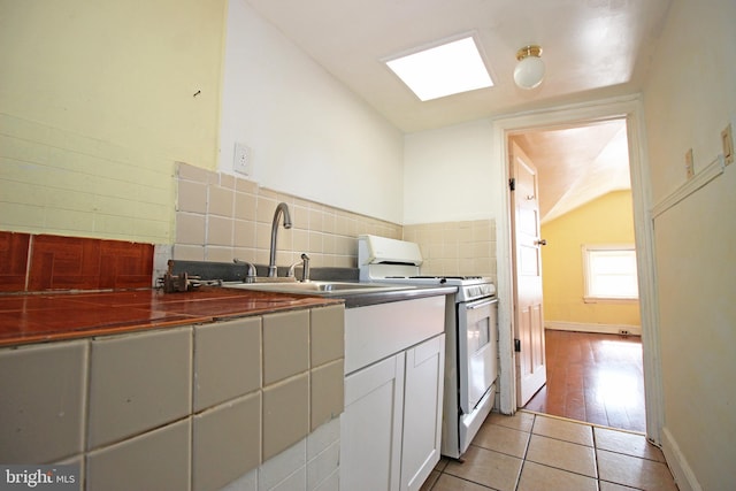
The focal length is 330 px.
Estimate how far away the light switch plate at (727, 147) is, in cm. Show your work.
Endpoints: (725, 126), (731, 163)
Physical span: about 11.1 cm
Span in pixels = sqrt((731 - 725)^2 + (163 - 126)^2) = 37 px
Distance from the camera = focal length * physical span / span in pixels = 330 * 11.1 / 37 = 99.0 cm
